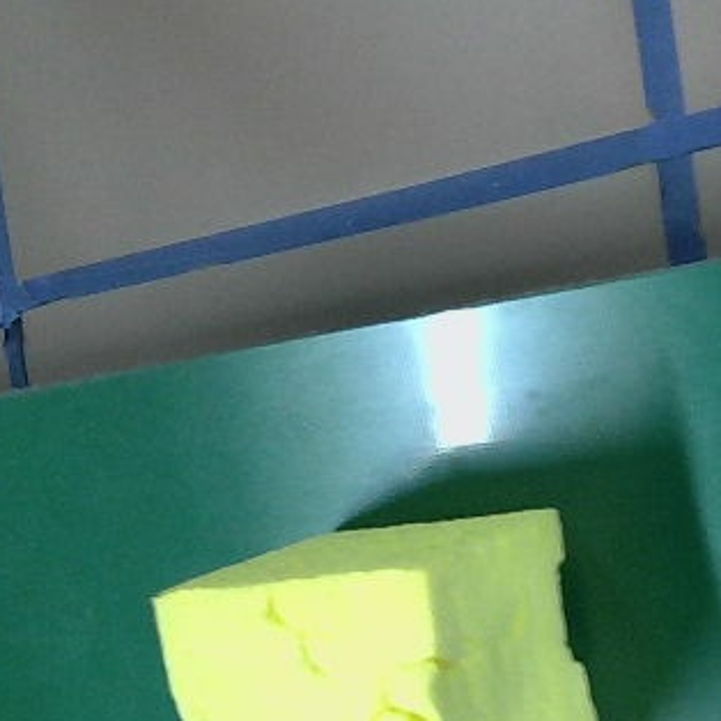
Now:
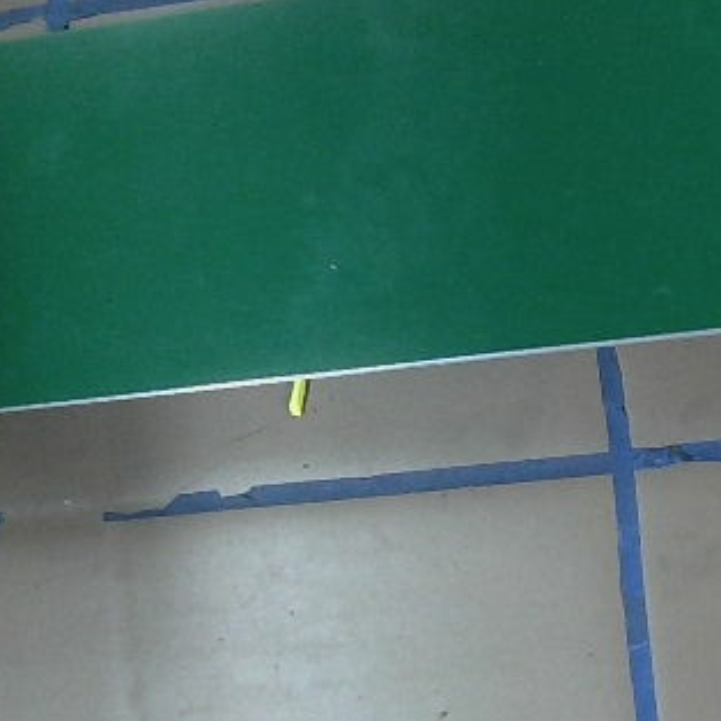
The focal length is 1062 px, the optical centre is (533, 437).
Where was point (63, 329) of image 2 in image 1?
out of view
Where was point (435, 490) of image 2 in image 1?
out of view
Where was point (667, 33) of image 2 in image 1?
out of view
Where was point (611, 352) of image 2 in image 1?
out of view
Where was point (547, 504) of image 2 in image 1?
out of view
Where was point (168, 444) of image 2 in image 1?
out of view
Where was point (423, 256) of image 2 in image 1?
out of view
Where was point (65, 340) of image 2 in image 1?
out of view
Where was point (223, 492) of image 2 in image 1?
out of view
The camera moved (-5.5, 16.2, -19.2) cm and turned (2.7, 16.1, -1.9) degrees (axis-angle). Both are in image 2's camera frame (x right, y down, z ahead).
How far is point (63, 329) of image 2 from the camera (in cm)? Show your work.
Same point in image 1: out of view, so can't triangulate
Depth ≈ 43.3 cm
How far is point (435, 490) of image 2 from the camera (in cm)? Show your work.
Same point in image 1: out of view, so can't triangulate
Depth ≈ 49.3 cm
